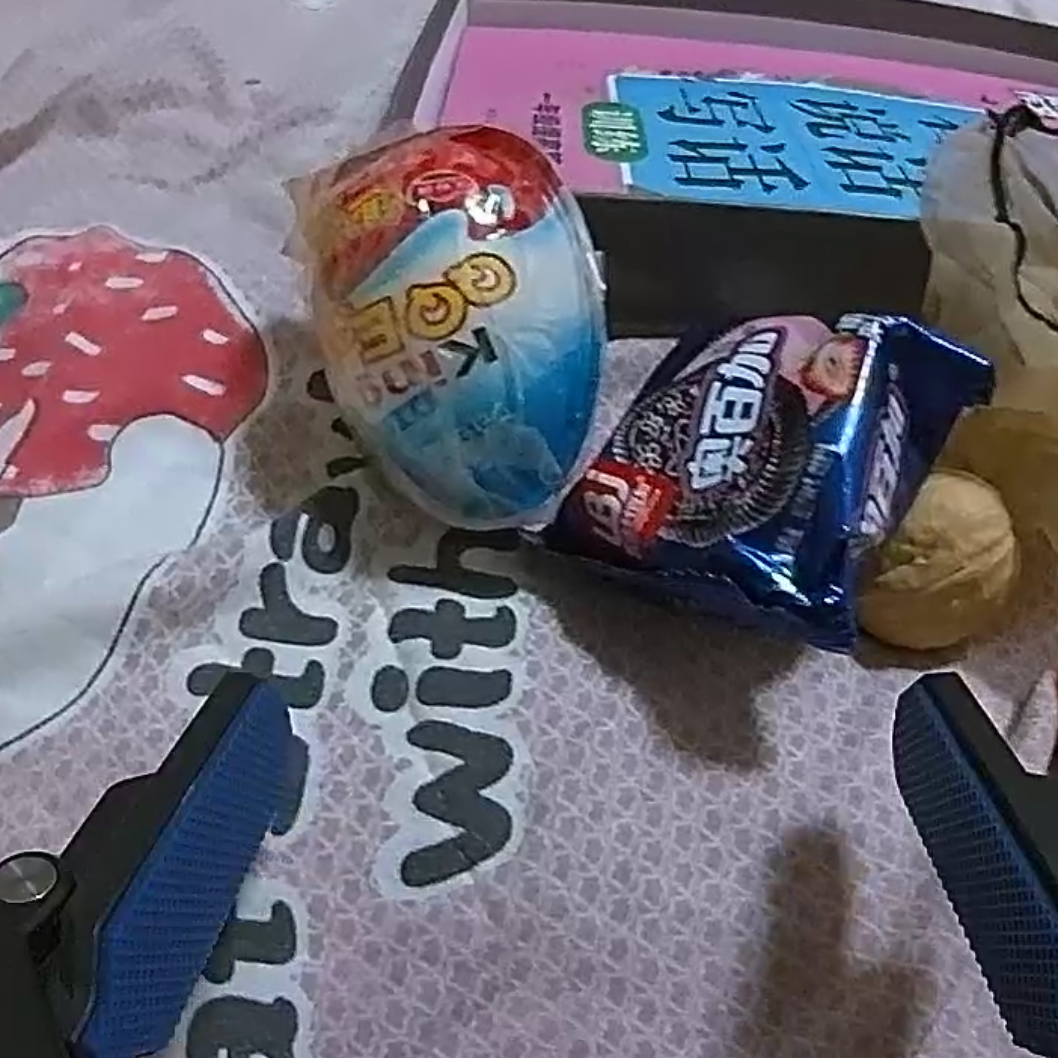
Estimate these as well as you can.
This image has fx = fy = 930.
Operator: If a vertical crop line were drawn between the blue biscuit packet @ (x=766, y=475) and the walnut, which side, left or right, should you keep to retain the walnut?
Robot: Right
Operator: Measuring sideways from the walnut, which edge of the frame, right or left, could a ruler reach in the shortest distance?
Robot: Right
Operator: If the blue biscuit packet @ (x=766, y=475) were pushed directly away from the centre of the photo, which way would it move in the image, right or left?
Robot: Right
